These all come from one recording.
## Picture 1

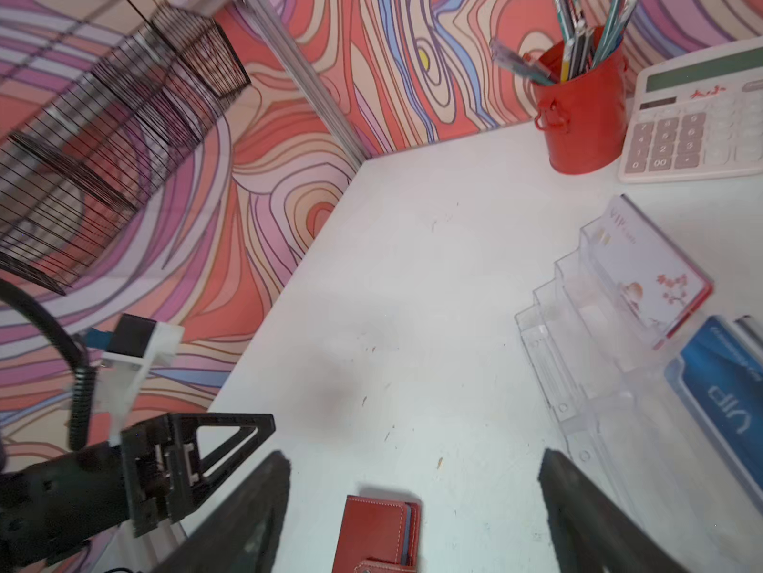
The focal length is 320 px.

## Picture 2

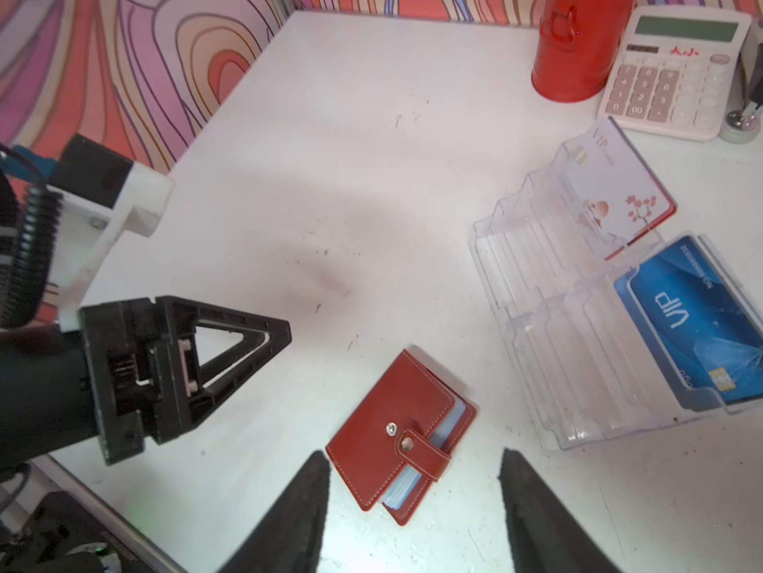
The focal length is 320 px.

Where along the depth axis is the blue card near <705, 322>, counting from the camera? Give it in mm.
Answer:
about 185 mm
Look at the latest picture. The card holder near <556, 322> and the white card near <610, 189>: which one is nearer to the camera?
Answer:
the white card
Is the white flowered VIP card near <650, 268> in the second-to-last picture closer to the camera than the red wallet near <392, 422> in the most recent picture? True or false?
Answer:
true
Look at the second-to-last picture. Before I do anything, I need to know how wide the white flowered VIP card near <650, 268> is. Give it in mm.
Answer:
about 45 mm
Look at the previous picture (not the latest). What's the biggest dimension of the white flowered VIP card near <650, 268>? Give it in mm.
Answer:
about 82 mm
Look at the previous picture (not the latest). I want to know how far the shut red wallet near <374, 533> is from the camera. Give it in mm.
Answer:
about 279 mm
